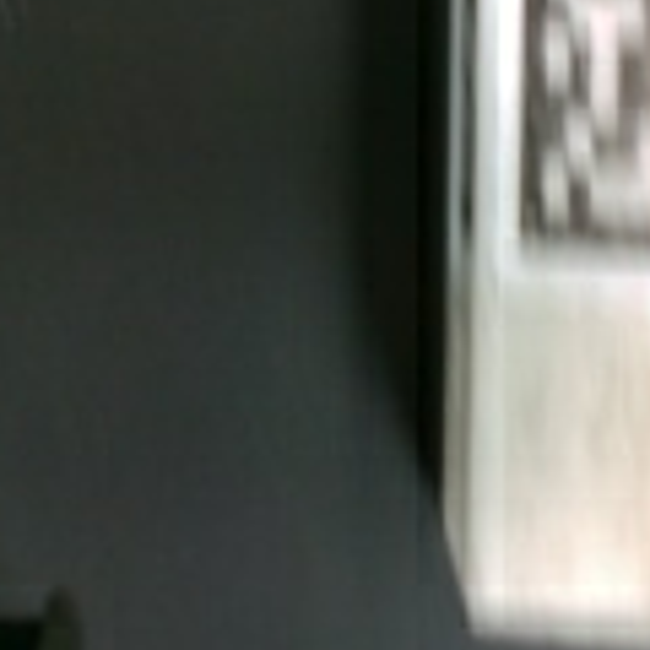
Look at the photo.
- Tell me the distance from the viewpoint to pixel (241, 208). Answer in m. Roughly is fine.
- 0.12 m
- Which sits closer to the camera, pixel (235, 587) or pixel (636, 360), in this frame?
- Pixel (636, 360)
- quick q: pixel (408, 2) under 0.2 m from the cam? Reply YES or NO.
- YES
- depth of pixel (528, 538)
Answer in m. Roughly is fine.
- 0.09 m
- what depth is pixel (62, 441) at
Answer in m. Roughly is fine.
- 0.12 m
- What's the range from the camera to pixel (78, 522) (m)? Roughly is fine.
- 0.12 m
- Give the 3D distance separating pixel (78, 522) and pixel (408, 2). Answer in m. Roughly is fine.
- 0.06 m
